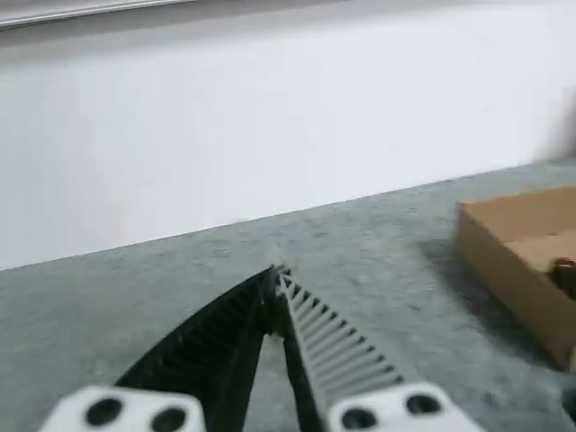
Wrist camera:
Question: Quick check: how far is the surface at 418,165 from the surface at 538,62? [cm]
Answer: 18.4 centimetres

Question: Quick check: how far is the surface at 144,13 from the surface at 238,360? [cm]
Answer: 37.6 centimetres

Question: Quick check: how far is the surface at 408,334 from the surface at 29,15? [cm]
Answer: 39.3 centimetres

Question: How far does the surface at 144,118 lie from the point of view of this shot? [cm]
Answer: 40.9 centimetres

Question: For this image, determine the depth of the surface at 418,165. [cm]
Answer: 50.5 centimetres

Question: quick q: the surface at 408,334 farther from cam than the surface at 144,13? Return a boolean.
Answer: false

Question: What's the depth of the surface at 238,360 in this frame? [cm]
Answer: 9.5 centimetres

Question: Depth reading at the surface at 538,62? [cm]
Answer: 48.6 centimetres

